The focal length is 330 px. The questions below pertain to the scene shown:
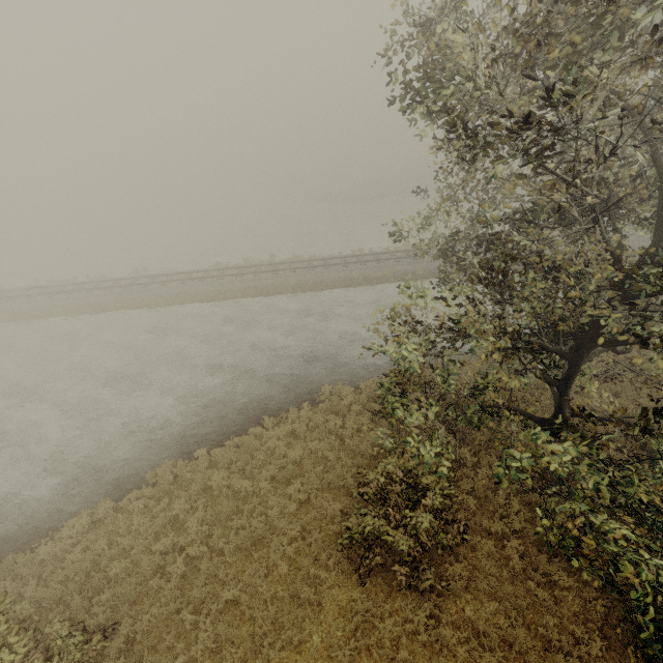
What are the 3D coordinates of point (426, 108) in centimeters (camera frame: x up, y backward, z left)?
(377, -559, -160)

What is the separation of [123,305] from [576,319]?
2656 centimetres

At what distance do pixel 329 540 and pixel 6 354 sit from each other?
22.9 metres

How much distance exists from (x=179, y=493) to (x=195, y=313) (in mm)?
14411

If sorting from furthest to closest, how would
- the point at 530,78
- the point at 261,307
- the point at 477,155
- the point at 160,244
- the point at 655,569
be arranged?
1. the point at 160,244
2. the point at 261,307
3. the point at 655,569
4. the point at 477,155
5. the point at 530,78

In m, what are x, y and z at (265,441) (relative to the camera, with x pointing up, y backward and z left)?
(-4.24, -12.74, 2.53)

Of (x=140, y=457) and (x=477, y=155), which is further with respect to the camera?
(x=140, y=457)

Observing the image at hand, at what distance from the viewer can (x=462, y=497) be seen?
10.1 meters

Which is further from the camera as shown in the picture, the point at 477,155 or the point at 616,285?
the point at 616,285

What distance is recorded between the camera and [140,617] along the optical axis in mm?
8195

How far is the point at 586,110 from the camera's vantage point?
144 inches

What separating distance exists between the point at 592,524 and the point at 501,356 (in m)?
3.43

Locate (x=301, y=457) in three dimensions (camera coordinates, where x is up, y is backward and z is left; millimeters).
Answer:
(-4586, -12078, 1076)

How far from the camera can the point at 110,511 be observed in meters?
10.5

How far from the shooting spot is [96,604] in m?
8.59

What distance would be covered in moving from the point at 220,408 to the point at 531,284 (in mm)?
13180

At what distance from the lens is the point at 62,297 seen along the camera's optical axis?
24.8 metres

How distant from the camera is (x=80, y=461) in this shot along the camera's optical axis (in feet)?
42.2

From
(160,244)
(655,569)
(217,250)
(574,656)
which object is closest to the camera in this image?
(655,569)

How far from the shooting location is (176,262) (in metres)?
33.0

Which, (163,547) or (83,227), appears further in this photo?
(83,227)

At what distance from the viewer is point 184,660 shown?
752cm
